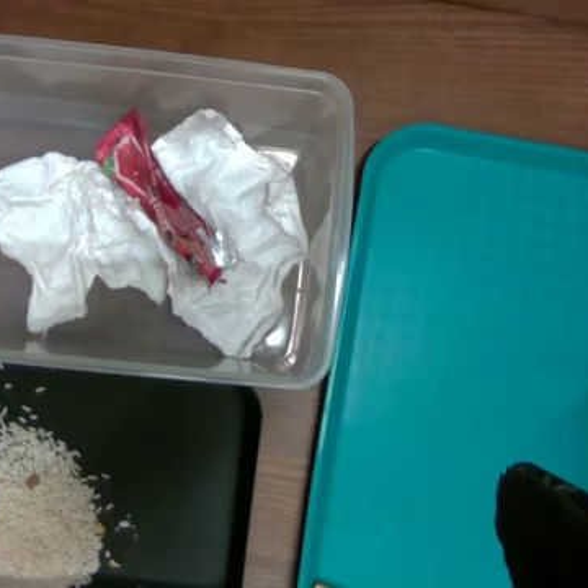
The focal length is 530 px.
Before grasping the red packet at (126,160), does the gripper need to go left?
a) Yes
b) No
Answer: a
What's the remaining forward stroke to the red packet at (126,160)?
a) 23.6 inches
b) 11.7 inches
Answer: b
